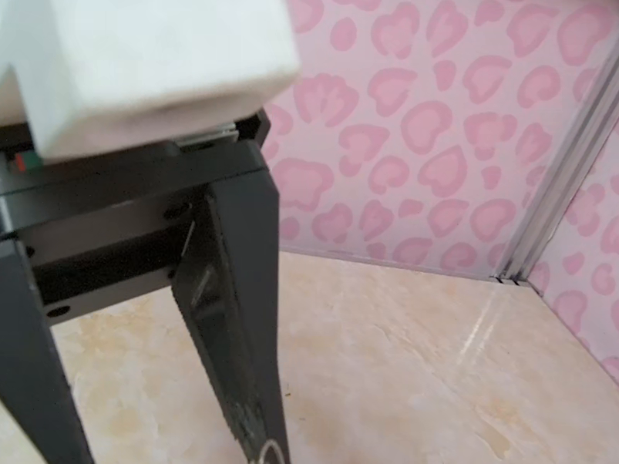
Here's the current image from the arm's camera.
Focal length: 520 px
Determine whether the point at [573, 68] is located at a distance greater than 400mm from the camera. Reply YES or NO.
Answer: YES
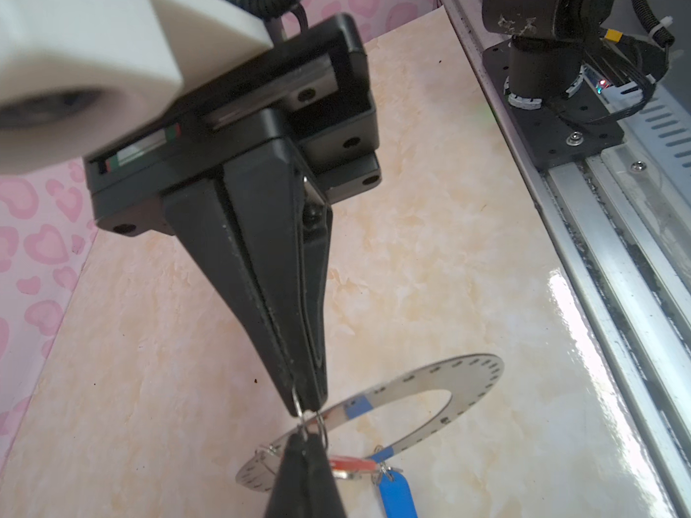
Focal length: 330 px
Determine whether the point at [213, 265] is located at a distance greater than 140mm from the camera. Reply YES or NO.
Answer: NO
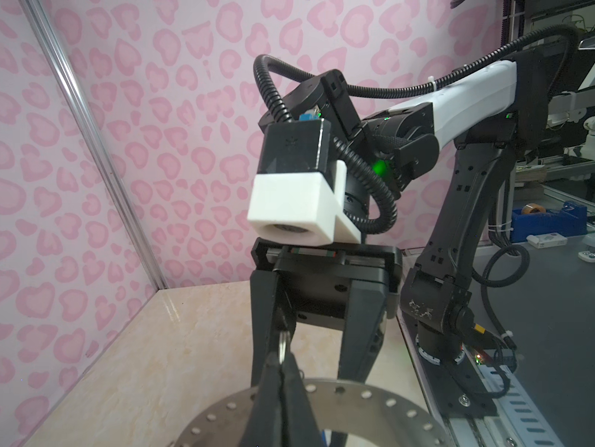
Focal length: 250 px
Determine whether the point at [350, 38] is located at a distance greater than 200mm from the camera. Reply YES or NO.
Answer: YES
